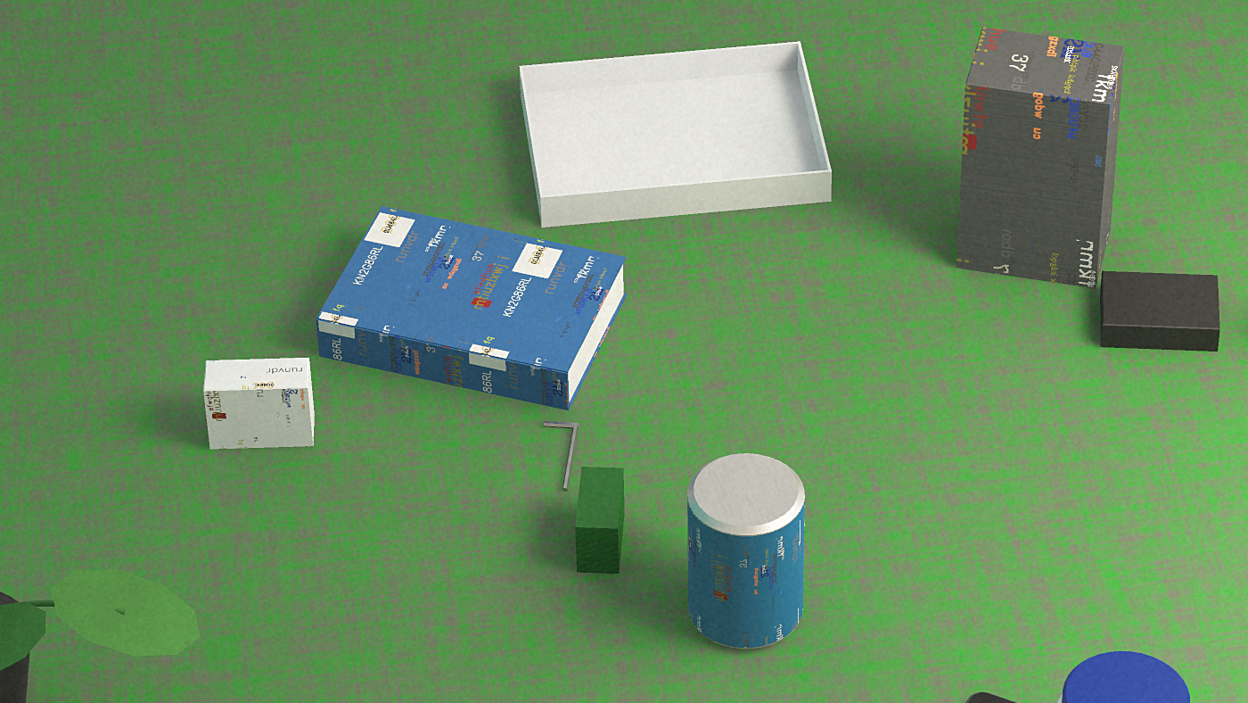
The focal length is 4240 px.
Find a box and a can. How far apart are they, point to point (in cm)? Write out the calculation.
Box: pixel (1038, 156), depth: about 290.4 cm
Can: pixel (745, 550), depth: about 265.5 cm
Gap across the image: about 33.1 cm
Depth gap = 290.4 - 265.5 = 24.9 cm
Straight-line distance = sqrt(gap across the image^2 + depth gap^2) = sqrt(33.1^2 + 24.9^2) = 41.4 cm
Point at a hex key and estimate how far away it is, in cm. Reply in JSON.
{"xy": [570, 450], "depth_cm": 285.4}
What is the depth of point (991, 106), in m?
2.885
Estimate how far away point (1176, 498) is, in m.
2.815
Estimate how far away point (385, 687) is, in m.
2.700
